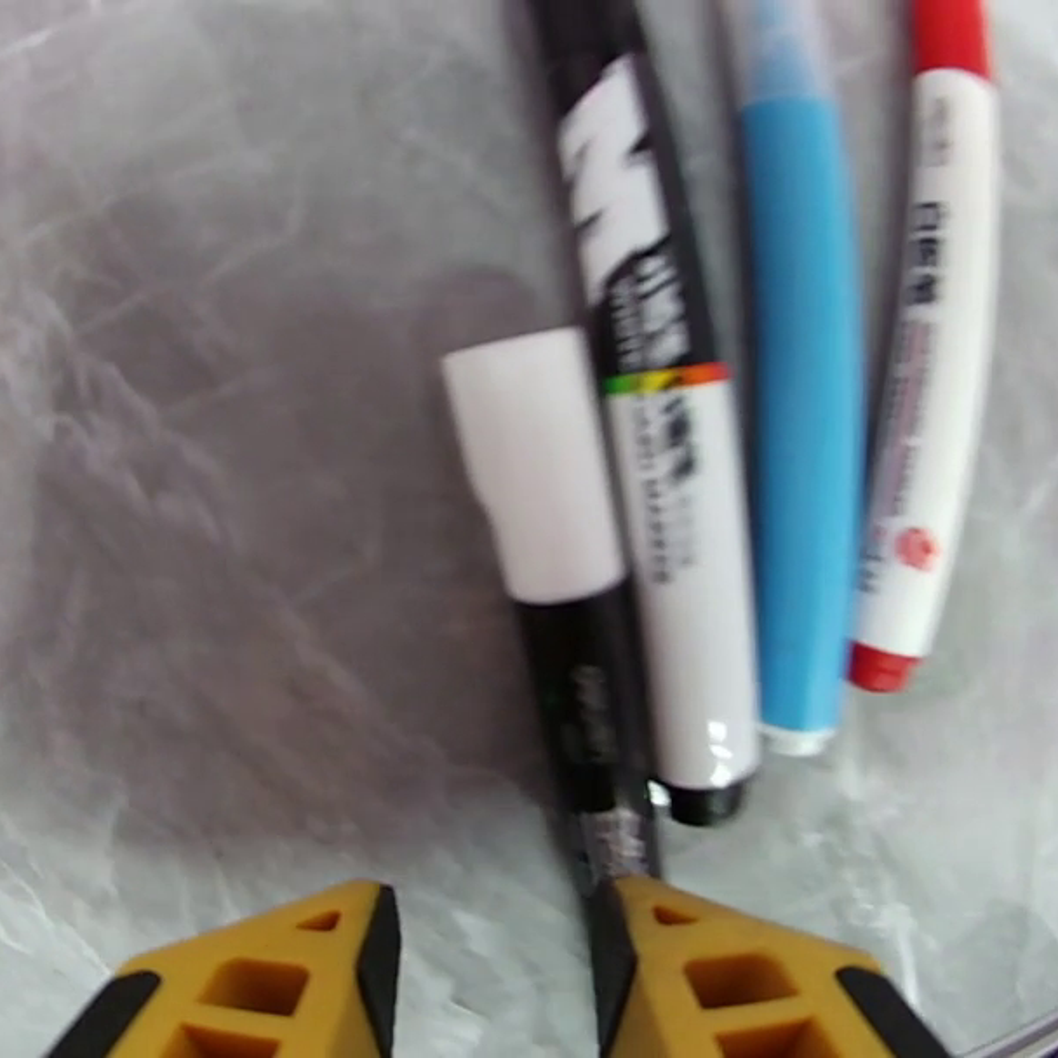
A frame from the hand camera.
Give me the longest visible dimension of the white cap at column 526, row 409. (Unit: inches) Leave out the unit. 1.2
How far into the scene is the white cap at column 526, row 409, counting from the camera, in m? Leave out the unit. 0.083
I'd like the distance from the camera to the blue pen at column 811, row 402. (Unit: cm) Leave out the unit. 9.1
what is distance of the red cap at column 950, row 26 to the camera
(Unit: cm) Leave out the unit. 8.1
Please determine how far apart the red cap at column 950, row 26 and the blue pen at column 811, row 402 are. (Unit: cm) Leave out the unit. 8.2
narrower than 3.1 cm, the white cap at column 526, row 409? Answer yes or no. yes
